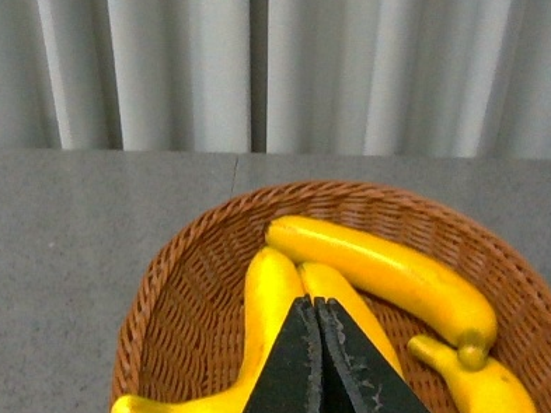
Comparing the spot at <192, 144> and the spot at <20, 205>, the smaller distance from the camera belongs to the spot at <20, 205>.
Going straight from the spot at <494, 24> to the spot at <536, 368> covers 39.3 centimeters.
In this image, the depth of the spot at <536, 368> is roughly 33.2 centimeters.
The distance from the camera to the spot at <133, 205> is 55.2 centimeters.
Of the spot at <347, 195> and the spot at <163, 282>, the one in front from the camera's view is the spot at <163, 282>.
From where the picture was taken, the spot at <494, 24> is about 58.9 centimeters away.
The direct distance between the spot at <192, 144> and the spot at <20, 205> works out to 22.2 centimeters.
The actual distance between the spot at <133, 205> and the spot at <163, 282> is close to 21.2 centimeters.
